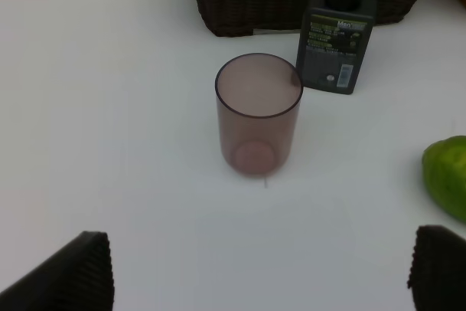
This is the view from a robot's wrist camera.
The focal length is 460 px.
How far left or right of the fingertips is the dark green pump bottle at <337, 35> in m? Round it. Just the number. Positive means right. 0.08
If the hand keeps moving straight where it points, how far until the fingertips are level with the dark green pump bottle at <337, 35> in m? Round it. Just the number. 0.32
